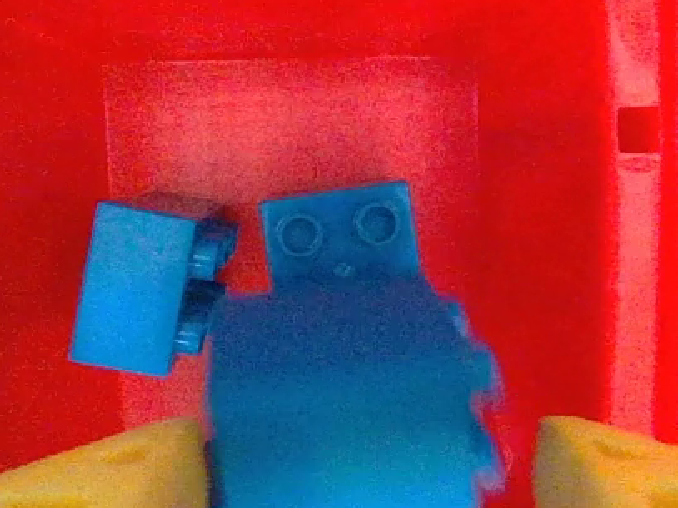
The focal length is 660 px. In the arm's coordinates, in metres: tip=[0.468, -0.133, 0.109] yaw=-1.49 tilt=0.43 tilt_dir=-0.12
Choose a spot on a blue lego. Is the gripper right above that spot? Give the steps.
Blue lego: at (160, 250)
Going straight down, the gripper lands at: (369, 452)
Offset right in the picture ≈ -0.036 m
Offset up in the picture ≈ 0.026 m
Picture right, in the arm's axes = (cos(yaw), sin(yaw)) = (cos(-1.49), sin(-1.49)) = (0.081, -0.997)
Picture up, in the arm's axes = (-sin(yaw), cos(yaw)) = (0.997, 0.081)
Move = offset right * picture right + offset up * picture up = -0.036 * (0.081, -0.997) + 0.026 * (0.997, 0.081) = (0.023, 0.038) m
Goal = tip + move = (0.468, -0.133) + (0.023, 0.038) = (0.491, -0.095) m
Length of the move = sqrt(0.023^2 + 0.038^2) = 0.044 m
Lined up (within 0.02 m)? 0.044 >= 0.02, so no
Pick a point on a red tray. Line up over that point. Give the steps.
Red tray: at (667, 260)
Going straight down, the gripper lands at: (369, 452)
Offset right in the picture ≈ 0.048 m
Offset up in the picture ≈ 0.025 m
Picture right, in the arm's axes = (cos(yaw), sin(yaw)) = (cos(-1.49), sin(-1.49)) = (0.081, -0.997)
Picture up, in the arm's axes = (-sin(yaw), cos(yaw)) = (0.997, 0.081)
Move = offset right * picture right + offset up * picture up = 0.048 * (0.081, -0.997) + 0.025 * (0.997, 0.081) = (0.029, -0.046) m
Goal = tip + move = (0.468, -0.133) + (0.029, -0.046) = (0.497, -0.179) m
Length of the move = sqrt(0.029^2 + (-0.046)^2) = 0.054 m
Lined up already (within 0.02 m)? 0.054 >= 0.02, so no
